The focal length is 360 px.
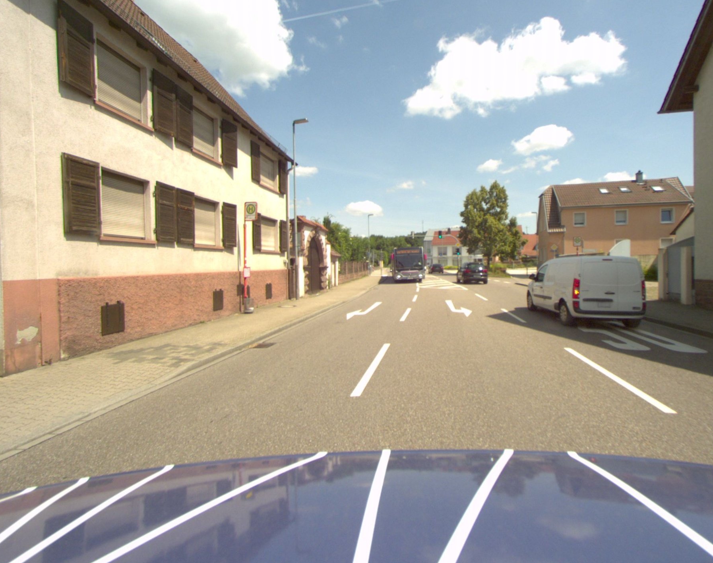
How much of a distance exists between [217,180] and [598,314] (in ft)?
35.9

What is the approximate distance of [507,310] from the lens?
1258 centimetres

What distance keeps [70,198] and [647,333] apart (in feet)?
39.2

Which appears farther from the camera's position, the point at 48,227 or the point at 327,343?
the point at 327,343

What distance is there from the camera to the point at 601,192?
3354 cm

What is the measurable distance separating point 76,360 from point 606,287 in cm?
1036

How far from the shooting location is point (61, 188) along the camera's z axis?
6.66 meters

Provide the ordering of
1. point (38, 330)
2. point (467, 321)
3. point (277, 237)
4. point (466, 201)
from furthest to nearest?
point (466, 201) → point (277, 237) → point (467, 321) → point (38, 330)

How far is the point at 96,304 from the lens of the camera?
290 inches

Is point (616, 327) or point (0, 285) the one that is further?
point (616, 327)

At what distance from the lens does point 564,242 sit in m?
33.3

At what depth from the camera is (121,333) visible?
25.8 feet

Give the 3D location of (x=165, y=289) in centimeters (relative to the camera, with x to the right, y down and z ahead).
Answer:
(-449, 16, 915)

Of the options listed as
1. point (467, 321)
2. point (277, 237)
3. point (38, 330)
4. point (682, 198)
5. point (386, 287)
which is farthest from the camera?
point (682, 198)

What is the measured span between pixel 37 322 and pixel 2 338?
500 mm

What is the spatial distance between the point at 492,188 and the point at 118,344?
41.9 meters

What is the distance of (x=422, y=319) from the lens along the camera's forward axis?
36.0ft

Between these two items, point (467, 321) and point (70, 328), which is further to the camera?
point (467, 321)

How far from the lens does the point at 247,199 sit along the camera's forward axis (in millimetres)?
13275

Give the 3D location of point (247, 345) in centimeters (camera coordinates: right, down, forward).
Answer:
(-236, 142, 837)

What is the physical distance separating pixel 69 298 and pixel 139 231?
2.28 meters

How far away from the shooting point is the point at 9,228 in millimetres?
5959

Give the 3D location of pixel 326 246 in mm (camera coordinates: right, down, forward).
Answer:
(-1787, -2370, 24101)
